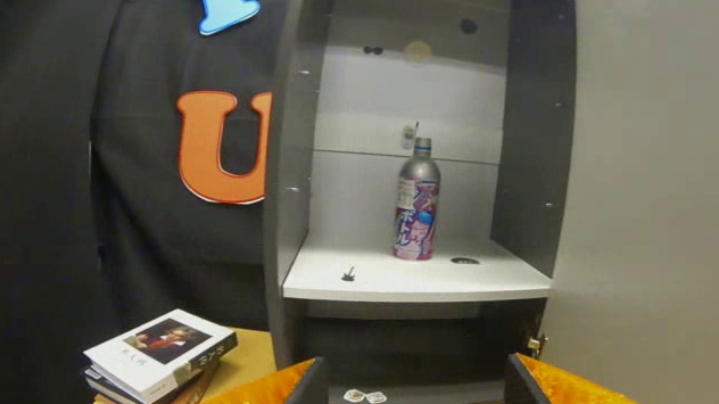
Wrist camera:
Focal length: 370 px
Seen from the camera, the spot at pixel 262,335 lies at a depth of 78.1 cm.
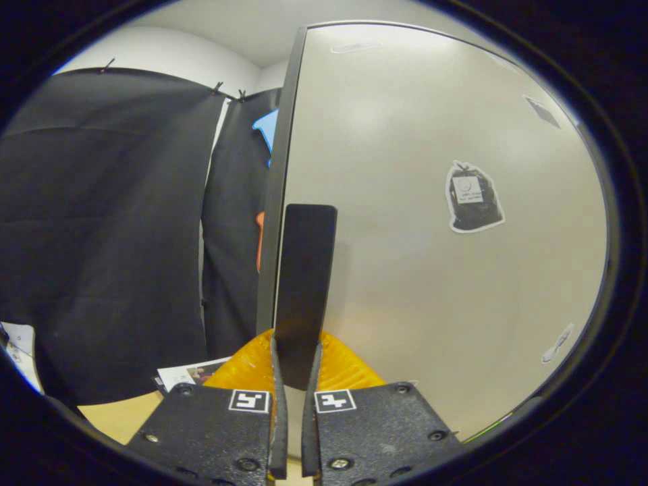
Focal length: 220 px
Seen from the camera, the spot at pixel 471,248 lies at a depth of 11.5 cm.
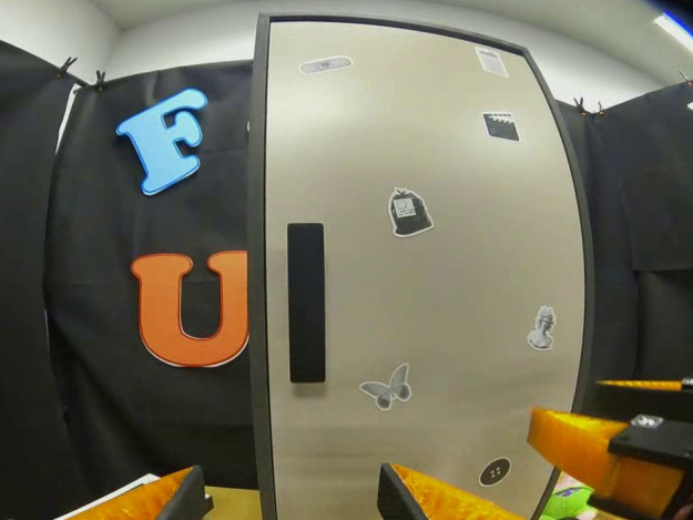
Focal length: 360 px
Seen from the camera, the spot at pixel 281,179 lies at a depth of 30.6 cm.
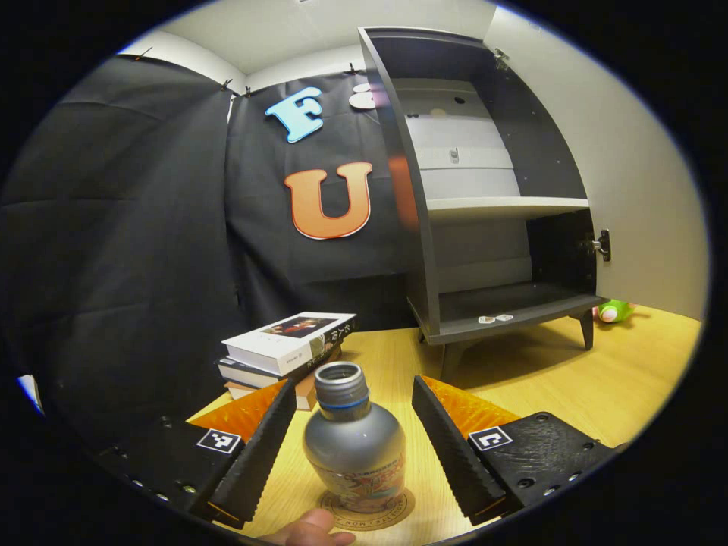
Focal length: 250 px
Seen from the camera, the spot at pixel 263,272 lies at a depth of 75.5 cm.
